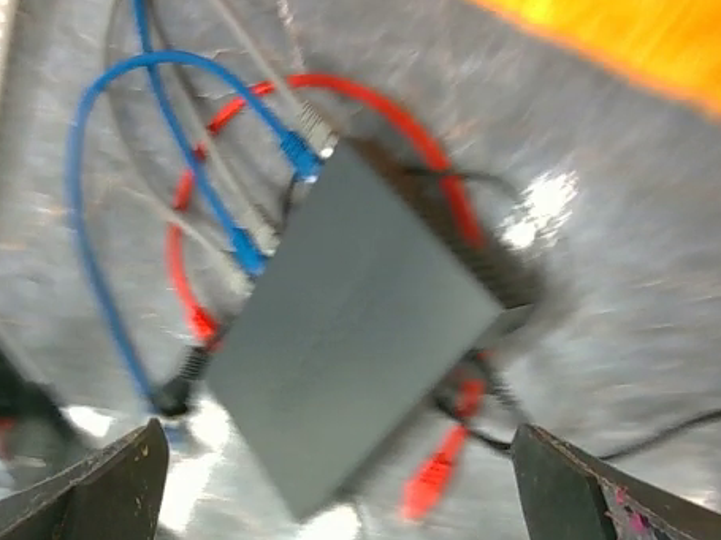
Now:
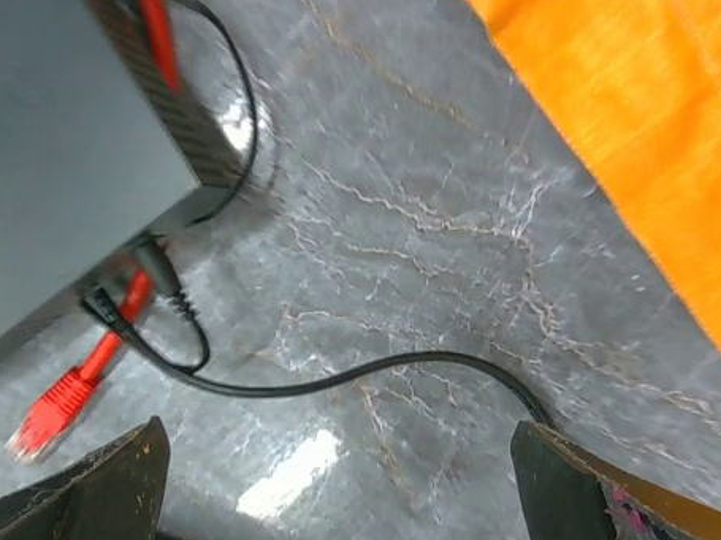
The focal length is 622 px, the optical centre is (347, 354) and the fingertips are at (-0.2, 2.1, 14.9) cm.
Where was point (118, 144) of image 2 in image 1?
[441, 294]
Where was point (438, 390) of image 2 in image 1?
out of view
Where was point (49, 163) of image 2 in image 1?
[399, 315]
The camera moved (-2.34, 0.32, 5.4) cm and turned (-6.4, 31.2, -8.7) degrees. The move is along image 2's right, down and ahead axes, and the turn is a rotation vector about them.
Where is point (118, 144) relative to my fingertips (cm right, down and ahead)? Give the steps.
In image 1: (441, 294)
Lens distortion: small
With the camera's turn undone = (441, 294) rotated by (6.4, -31.2, 8.7) degrees = (103, 203)
Parallax in y = 203 − 144 = 59 px
Pixels from centre = 203 − 354 = -151 px
Depth = (focal length × move down − pixels from centre × move ahead) ÷ parallax = (622 × 0.32 − (-151) × 5.4) ÷ 59 = (199.04 − (-815.4)) ÷ 59 = 1014.44 ÷ 59 = 17.2 cm
Right of the camera = (x − centre x) × depth ÷ focal length = (118 − 347) × 17.2 ÷ 622 = -6.3 cm
Down from the camera = (y − centre y) × depth ÷ focal length = (144 − 354) × 17.2 ÷ 622 = -5.8 cm
From the fingertips = (right, down, depth) − fingertips = (-6.3, -5.8, 17.2) − (-0.2, 2.1, 14.9) = (-6.1, -7.9, 2.3) cm
If I closed now, would that point be between the fingertips? no
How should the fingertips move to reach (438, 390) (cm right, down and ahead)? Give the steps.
In image 1: out of view, so can't triangulate
Estimated depth ≈ 21.1 cm
Right of the camera = (x − centre x) × depth ÷ focal length = (438 − 347) × 21.1 ÷ 622 = 3.1 cm
Down from the camera = (y − centre y) × depth ÷ focal length = (390 − 354) × 21.1 ÷ 622 = 1.2 cm
From the fingertips = (right, down, depth) − fingertips = (3.1, 1.2, 21.1) − (-0.2, 2.1, 14.9) = (3.3, -0.9, 6.2) cm
If I closed now, would that point be between the fingertips? no
